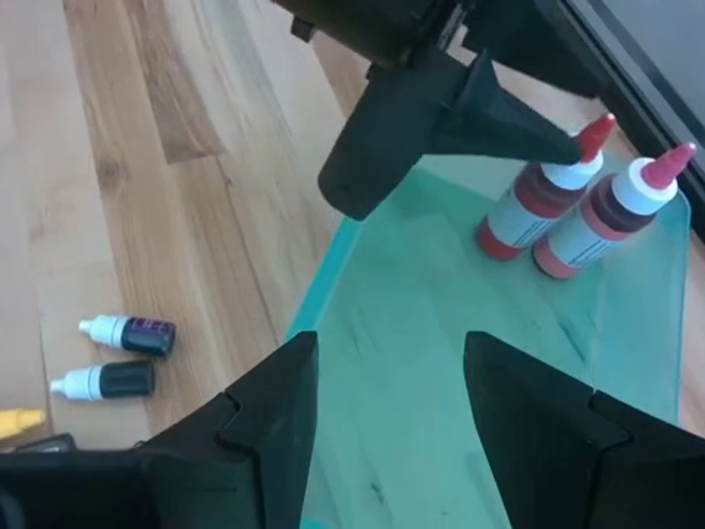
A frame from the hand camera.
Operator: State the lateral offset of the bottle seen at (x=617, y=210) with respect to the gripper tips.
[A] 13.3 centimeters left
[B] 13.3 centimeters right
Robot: B
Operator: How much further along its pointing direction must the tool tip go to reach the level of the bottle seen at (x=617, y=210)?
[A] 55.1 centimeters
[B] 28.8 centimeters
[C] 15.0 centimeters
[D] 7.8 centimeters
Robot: C
